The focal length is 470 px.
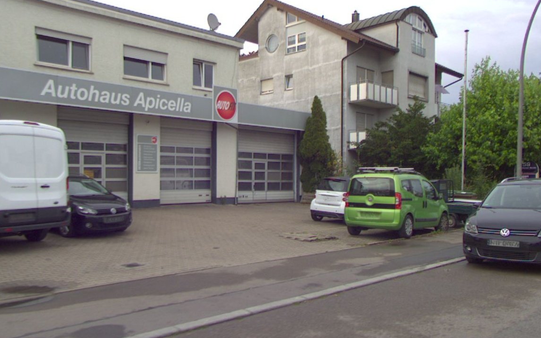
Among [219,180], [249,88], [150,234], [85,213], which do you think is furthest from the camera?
[249,88]

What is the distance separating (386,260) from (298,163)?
620 inches

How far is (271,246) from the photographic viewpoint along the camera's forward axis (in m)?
10.5

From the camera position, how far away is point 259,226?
14.0m

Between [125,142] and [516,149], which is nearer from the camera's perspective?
[125,142]

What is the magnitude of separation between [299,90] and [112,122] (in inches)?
647

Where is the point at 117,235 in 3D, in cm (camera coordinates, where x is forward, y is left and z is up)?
(1111, 375, -158)

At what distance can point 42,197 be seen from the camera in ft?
29.6

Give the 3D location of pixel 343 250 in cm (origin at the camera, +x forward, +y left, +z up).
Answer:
(1038, -155, -169)

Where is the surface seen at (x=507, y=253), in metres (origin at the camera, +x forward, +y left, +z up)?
(8.67, -4.05, -1.41)

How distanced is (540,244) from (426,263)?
5.92 feet

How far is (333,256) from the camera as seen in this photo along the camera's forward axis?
9469 millimetres

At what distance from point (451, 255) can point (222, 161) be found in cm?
1238

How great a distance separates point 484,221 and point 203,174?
1498cm

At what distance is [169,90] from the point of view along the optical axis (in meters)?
17.8

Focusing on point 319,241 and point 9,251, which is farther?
point 319,241

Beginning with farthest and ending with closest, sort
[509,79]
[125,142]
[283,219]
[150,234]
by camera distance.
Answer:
[509,79] > [125,142] > [283,219] > [150,234]

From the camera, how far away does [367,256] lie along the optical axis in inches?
374

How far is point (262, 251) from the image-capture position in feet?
32.3

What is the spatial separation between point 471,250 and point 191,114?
40.0 feet

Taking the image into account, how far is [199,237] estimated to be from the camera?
1143 centimetres

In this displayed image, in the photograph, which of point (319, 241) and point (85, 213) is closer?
point (85, 213)

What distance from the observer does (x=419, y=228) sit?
1522cm
